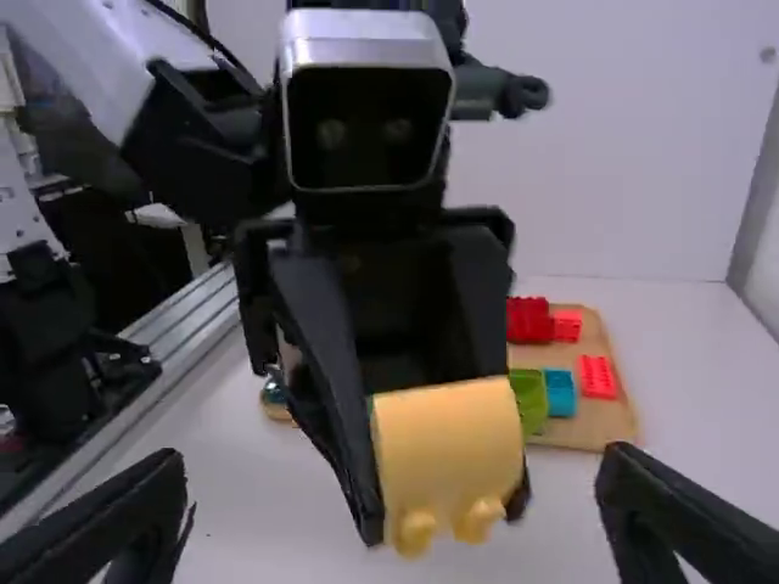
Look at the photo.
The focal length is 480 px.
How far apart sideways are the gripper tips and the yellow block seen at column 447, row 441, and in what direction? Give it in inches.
0.4 in to the right, more or less.
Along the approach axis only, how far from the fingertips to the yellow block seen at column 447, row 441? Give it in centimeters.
Approx. 0.9 cm.
